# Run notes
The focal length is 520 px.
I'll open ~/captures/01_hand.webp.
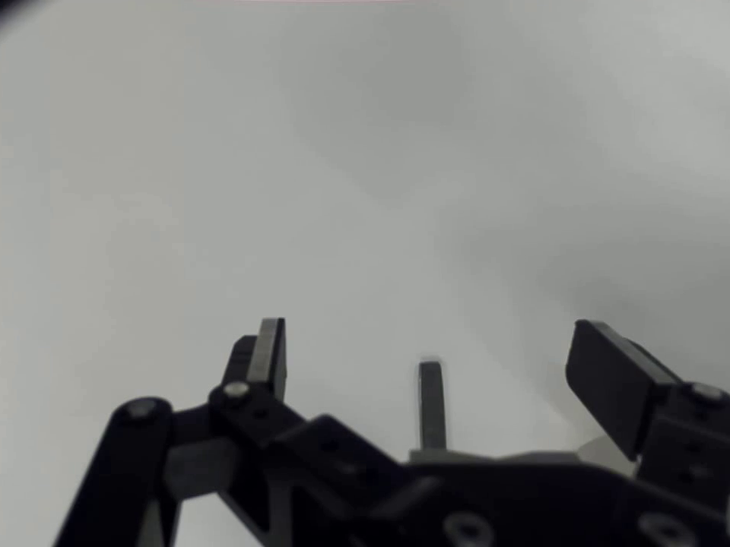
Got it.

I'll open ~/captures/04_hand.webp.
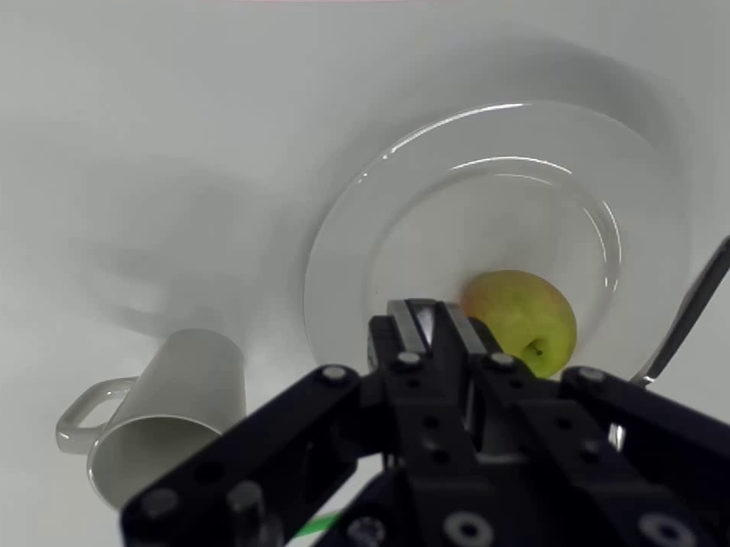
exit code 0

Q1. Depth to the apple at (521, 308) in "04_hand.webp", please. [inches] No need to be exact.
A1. 12

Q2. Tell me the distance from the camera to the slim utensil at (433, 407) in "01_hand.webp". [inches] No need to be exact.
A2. 10

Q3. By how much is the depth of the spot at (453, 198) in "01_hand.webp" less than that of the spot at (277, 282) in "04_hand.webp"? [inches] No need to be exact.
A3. 4

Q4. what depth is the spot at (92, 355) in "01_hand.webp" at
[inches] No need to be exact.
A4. 9

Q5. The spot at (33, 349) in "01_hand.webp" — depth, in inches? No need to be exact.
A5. 9

